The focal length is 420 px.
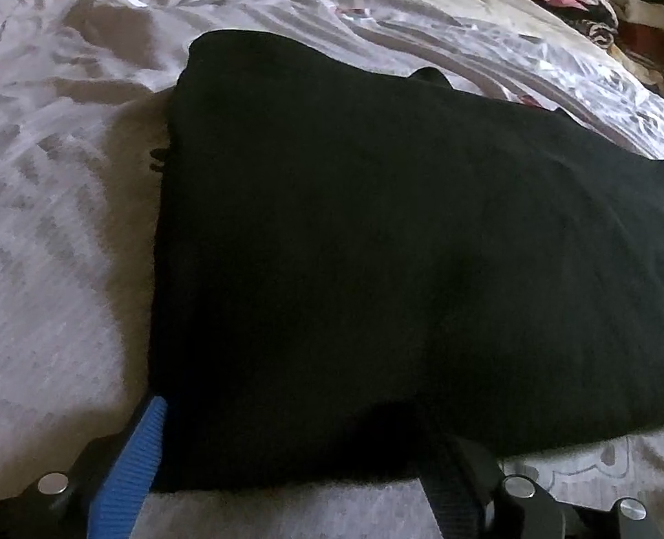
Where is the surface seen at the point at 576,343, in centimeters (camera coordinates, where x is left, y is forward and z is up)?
(-9.6, 14.3, -2.7)

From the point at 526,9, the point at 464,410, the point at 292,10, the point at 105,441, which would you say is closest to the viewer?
the point at 105,441

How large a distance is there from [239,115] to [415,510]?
169mm

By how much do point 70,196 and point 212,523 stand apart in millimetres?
156

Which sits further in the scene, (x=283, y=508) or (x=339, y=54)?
(x=339, y=54)

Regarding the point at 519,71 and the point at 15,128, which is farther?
the point at 519,71

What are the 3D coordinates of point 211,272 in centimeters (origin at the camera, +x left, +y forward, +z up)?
(3.8, 13.2, -0.1)

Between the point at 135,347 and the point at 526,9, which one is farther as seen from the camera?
the point at 526,9

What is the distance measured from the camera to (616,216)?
0.671 ft

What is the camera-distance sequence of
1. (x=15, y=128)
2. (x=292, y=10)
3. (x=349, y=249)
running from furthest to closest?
(x=292, y=10) → (x=15, y=128) → (x=349, y=249)

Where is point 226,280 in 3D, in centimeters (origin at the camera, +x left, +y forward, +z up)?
(3.3, 13.1, -0.3)

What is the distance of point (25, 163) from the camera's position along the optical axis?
17.9 cm

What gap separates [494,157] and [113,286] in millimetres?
190

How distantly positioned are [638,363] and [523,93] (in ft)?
1.026

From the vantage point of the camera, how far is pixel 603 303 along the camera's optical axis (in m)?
0.159

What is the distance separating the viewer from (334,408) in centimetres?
11.3

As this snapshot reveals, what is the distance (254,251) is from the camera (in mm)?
138

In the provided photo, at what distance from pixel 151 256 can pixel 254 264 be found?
5.2 cm

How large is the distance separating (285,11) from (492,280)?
36.6 centimetres

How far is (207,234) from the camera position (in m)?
0.139

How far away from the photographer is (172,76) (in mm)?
255

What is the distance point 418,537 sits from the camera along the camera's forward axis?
0.104 m

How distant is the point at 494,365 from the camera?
5.17 inches
